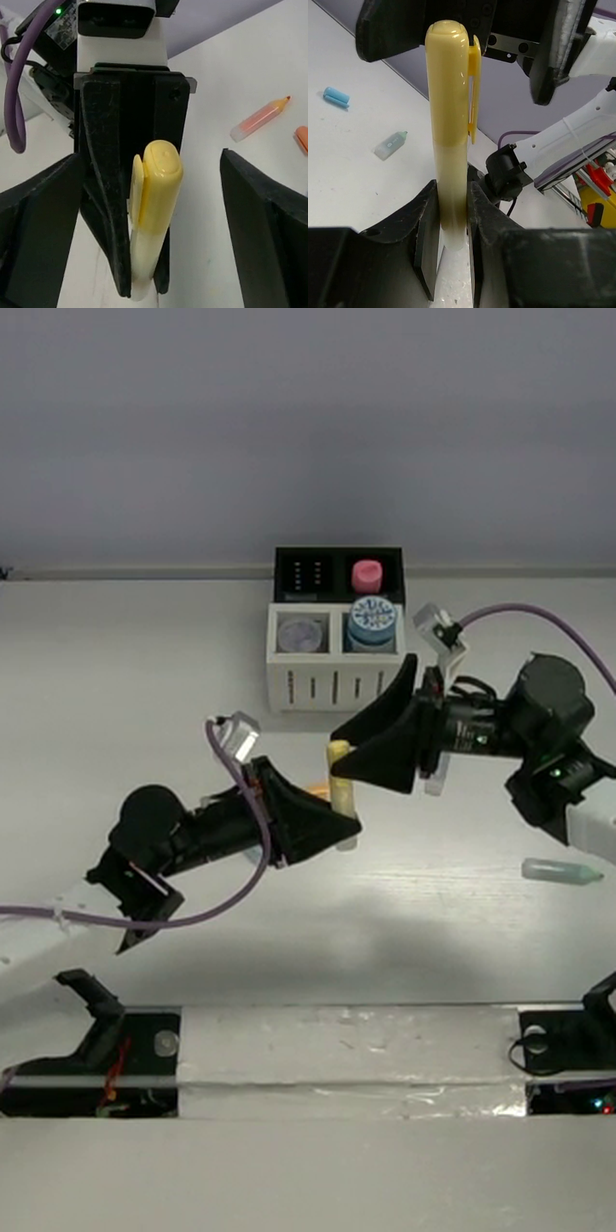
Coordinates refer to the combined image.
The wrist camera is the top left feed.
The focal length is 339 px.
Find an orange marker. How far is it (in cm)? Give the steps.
Location: (260, 117)
Opposite edges: (232, 137), (290, 97)
Size in the image = √((290 - 232)² + (137 - 97)²) = 70 px
Real size ≈ 10.5 cm
Distance = focal length × real size / size in the image = 339 × 10.5 / 70 = 50.9 cm
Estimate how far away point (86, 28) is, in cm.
20.2
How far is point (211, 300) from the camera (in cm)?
38.7
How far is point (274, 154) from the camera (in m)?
0.46
